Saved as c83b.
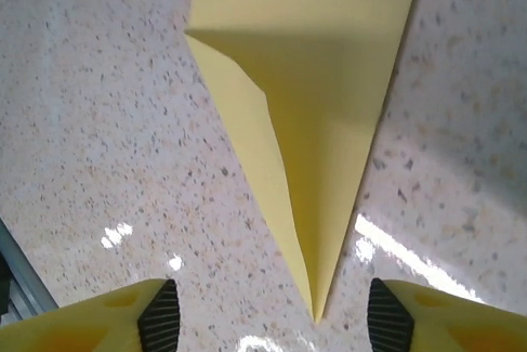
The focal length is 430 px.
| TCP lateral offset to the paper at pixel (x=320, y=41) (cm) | 1.6 right |
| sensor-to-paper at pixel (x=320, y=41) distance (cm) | 14.4 |
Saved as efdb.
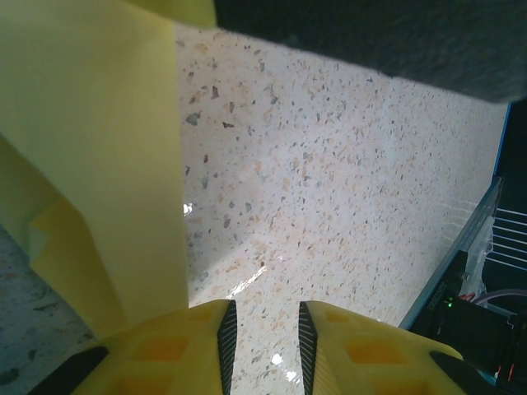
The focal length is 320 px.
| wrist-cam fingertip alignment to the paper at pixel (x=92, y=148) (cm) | 3.7 left, then 5.2 up |
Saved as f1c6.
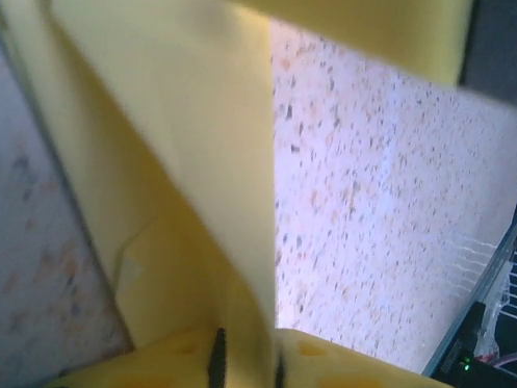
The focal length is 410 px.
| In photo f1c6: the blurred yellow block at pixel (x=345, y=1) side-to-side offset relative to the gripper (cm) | 1.1 right |
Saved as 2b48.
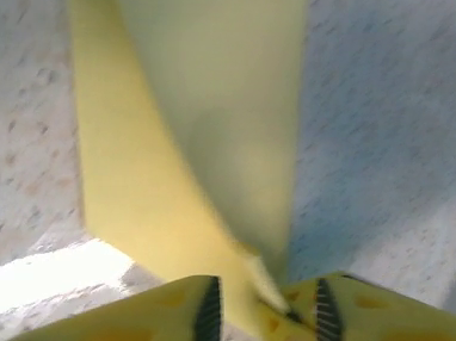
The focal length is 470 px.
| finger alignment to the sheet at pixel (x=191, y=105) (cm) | 2.9 left, then 0.3 up |
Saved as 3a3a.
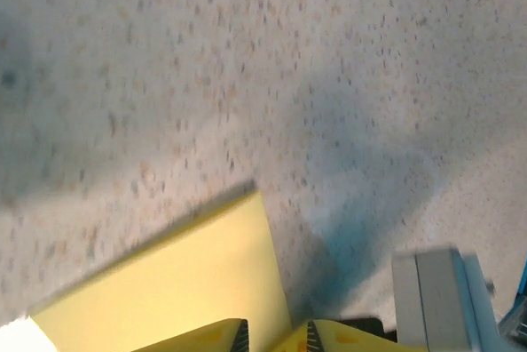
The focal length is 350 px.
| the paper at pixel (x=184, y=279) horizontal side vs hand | left |
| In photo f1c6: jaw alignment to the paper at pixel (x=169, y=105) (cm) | 1.4 left, then 5.6 up |
